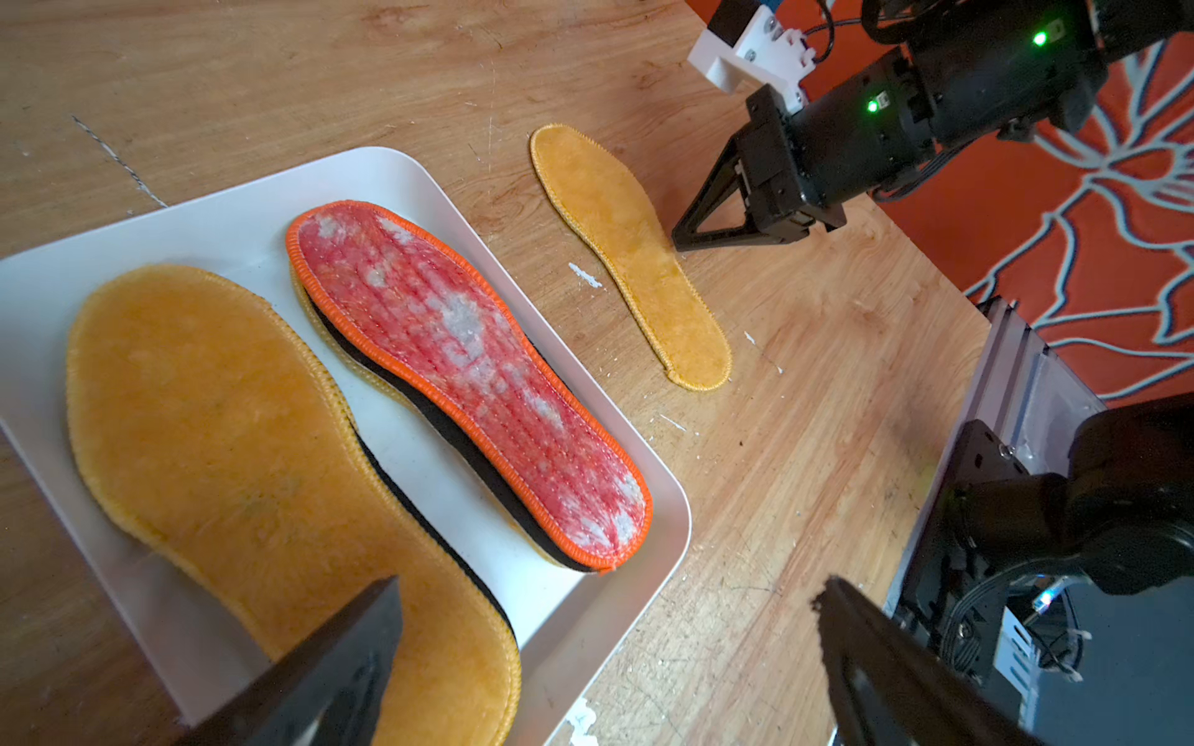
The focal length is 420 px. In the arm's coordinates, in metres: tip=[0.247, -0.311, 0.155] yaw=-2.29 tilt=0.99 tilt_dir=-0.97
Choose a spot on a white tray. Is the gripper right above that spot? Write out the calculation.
White tray: pixel (574, 612)
Where the gripper would land: (511, 593)
Gap right in the image ≈ 0.033 m
Gap up in the image ≈ -0.009 m
Image right, in the arm's axes = (cos(yaw), sin(yaw)) = (cos(-2.29), sin(-2.29)) = (-0.659, -0.752)
Image up, in the arm's axes = (-sin(yaw), cos(yaw)) = (0.752, -0.659)
Move = gap right × image right + gap up × image up = 0.033 × (-0.659, -0.752) + (-0.009) × (0.752, -0.659) = (-0.029, -0.019) m
Target = tip + move = (0.247, -0.311) + (-0.029, -0.019) = (0.218, -0.330) m
Length of the move = √((-0.029)² + (-0.019)²) = 0.035 m
Lined up (within 0.02 m)? 0.035 ≥ 0.02, so no
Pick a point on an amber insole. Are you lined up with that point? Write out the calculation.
Amber insole: pixel (221, 459)
Where the gripper would land: (511, 593)
Gap right in the image ≈ -0.120 m
Gap up in the image ≈ 0.044 m
Image right, in the arm's axes = (cos(yaw), sin(yaw)) = (cos(-2.29), sin(-2.29)) = (-0.659, -0.752)
Image up, in the arm's axes = (-sin(yaw), cos(yaw)) = (0.752, -0.659)
Move = gap right × image right + gap up × image up = -0.120 × (-0.659, -0.752) + 0.044 × (0.752, -0.659) = (0.112, 0.061) m
Target = tip + move = (0.247, -0.311) + (0.112, 0.061) = (0.359, -0.250) m
Length of the move = √(0.112² + 0.061²) = 0.128 m
Lined up (within 0.02 m)? 0.128 ≥ 0.02, so no
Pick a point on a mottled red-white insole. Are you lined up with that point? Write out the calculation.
Mottled red-white insole: pixel (412, 304)
Where the gripper would land: (511, 593)
Gap right in the image ≈ -0.067 m
Gap up in the image ≈ 0.127 m
Image right, in the arm's axes = (cos(yaw), sin(yaw)) = (cos(-2.29), sin(-2.29)) = (-0.659, -0.752)
Image up, in the arm's axes = (-sin(yaw), cos(yaw)) = (0.752, -0.659)
Move = gap right × image right + gap up × image up = -0.067 × (-0.659, -0.752) + 0.127 × (0.752, -0.659) = (0.140, -0.033) m
Target = tip + move = (0.247, -0.311) + (0.140, -0.033) = (0.387, -0.344) m
Length of the move = √(0.140² + (-0.033)²) = 0.144 m
Lined up (within 0.02 m)? 0.144 ≥ 0.02, so no
